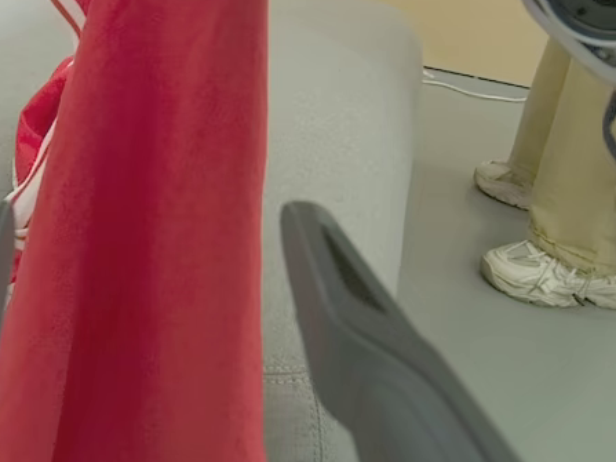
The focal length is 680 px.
> So how far away from us is the person at (561, 119) in this picture, in inches?
From where the picture was taken, the person at (561, 119) is about 46.5 inches away.
> Tell me which of pixel (156, 18) and pixel (452, 237) sits nearer to the lens.
Of pixel (156, 18) and pixel (452, 237), the camera is closer to pixel (156, 18).
> Distance from camera to pixel (150, 131): does it exceed 6 inches? Yes or no?
yes
> Could you tell me how far apart the person at (561, 119) and pixel (522, 408) really are, in inches?
The actual distance between the person at (561, 119) and pixel (522, 408) is close to 18.6 inches.
> How much distance separates the camera from pixel (609, 350), in inches?
The range from the camera to pixel (609, 350) is 45.8 inches.
> What's the distance to pixel (489, 6) from the camera position, in inches?
The z-distance from the camera to pixel (489, 6) is 82.9 inches.
